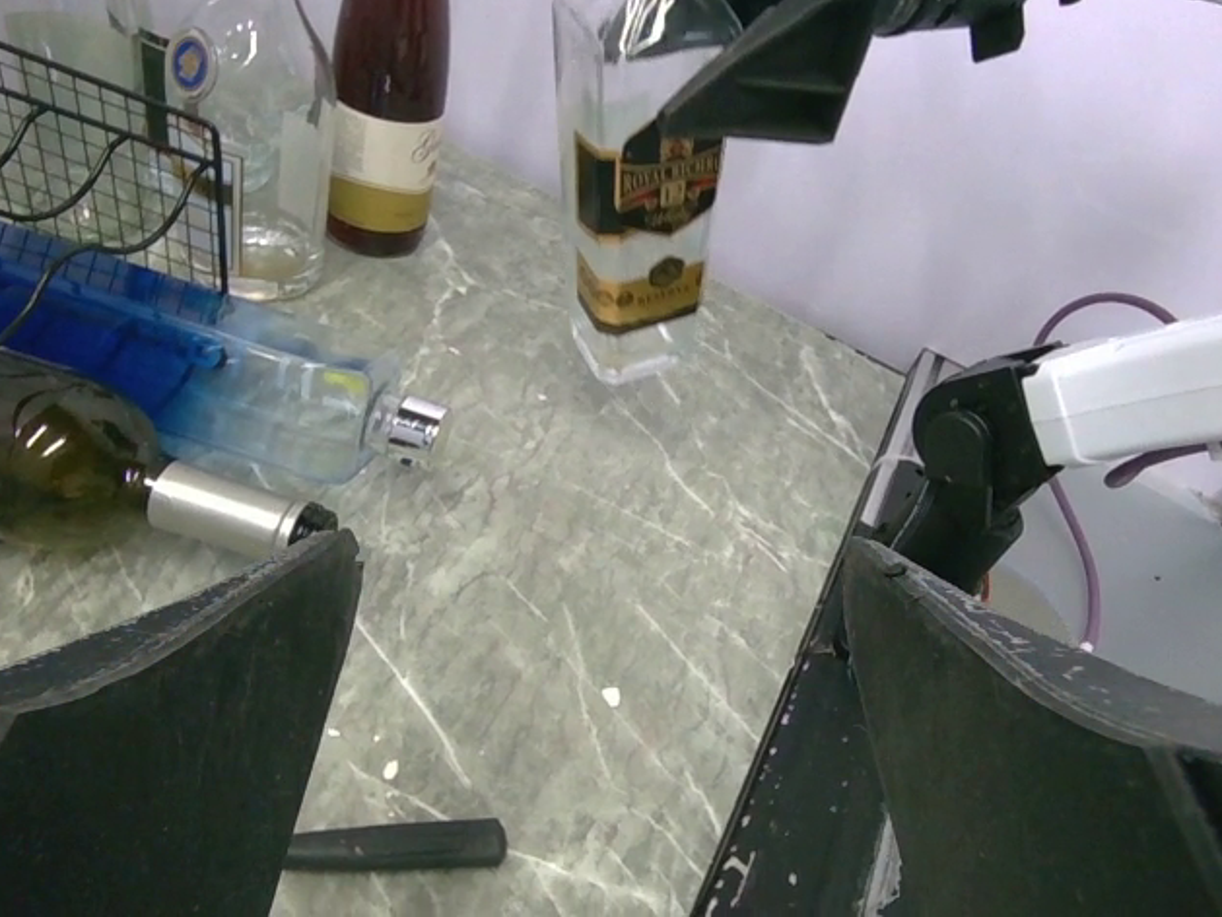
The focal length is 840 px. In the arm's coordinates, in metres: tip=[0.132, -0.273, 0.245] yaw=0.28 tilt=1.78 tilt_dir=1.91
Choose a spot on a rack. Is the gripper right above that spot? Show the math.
Rack: at (26, 125)
Going straight down, the gripper lands: below the picture
Error right in the picture ≈ -0.266 m
Error up in the picture ≈ 0.294 m
Picture right, in the arm's axes = (cos(yaw), sin(yaw)) = (cos(0.28), sin(0.28)) = (0.961, 0.276)
Picture up, in the arm's axes = (-sin(yaw), cos(yaw)) = (-0.276, 0.961)
Move = error right * picture right + error up * picture up = -0.266 * (0.961, 0.276) + 0.294 * (-0.276, 0.961) = (-0.337, 0.209) m
Target = tip + move = (0.132, -0.273) + (-0.337, 0.209) = (-0.205, -0.064) m
Length of the move = sqrt((-0.337)^2 + 0.209^2) = 0.397 m
Lined up (within 0.02 m)? 0.397 >= 0.02, so no
